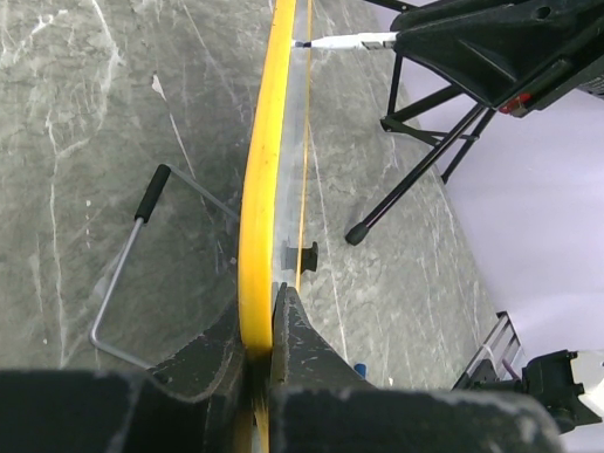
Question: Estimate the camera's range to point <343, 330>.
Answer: It's about 473 mm away.

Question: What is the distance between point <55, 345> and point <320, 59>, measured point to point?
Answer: 519 mm or so.

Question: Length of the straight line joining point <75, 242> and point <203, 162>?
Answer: I get 143 mm.

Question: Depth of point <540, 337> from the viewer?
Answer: The camera is 864 mm from point <540, 337>.

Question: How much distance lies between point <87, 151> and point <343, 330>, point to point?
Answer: It's about 296 mm.

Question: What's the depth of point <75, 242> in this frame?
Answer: 286 mm, roughly.

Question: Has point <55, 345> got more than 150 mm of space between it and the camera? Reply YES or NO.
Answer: YES.

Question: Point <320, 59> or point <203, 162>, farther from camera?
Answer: Probably point <320, 59>.

